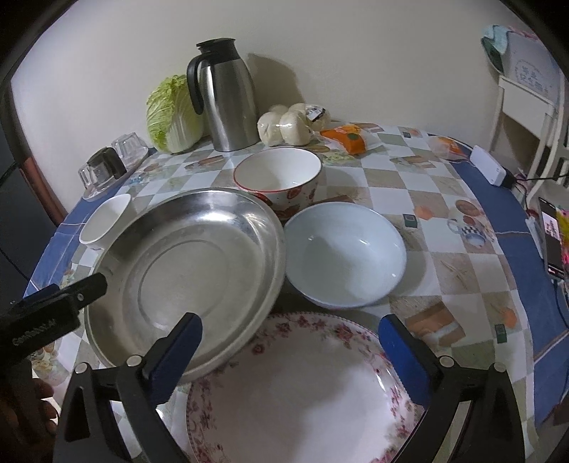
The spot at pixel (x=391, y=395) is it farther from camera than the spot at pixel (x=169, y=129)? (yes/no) No
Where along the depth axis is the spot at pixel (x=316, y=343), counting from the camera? Roughly 18.0 cm
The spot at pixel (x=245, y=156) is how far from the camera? Roughly 42.4 cm
